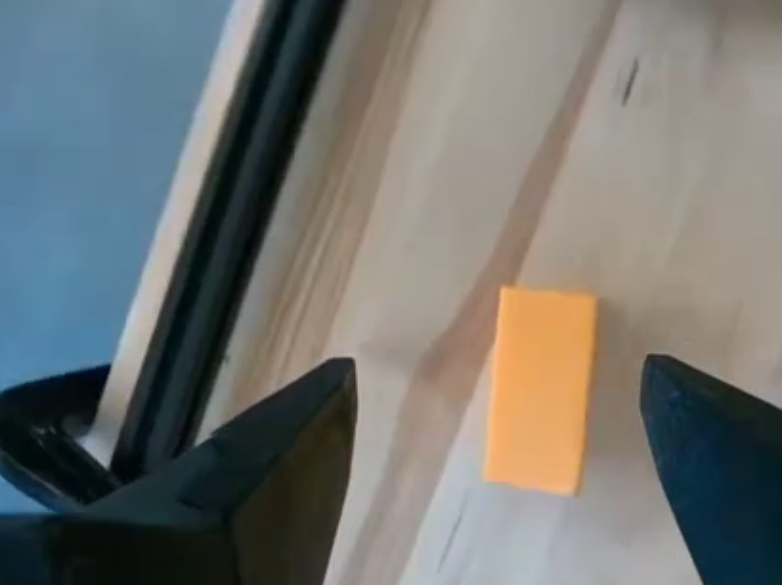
[request] State the distance between the gripper fingertips and the orange bar @ [542, 387].
[reply] 7.8 cm
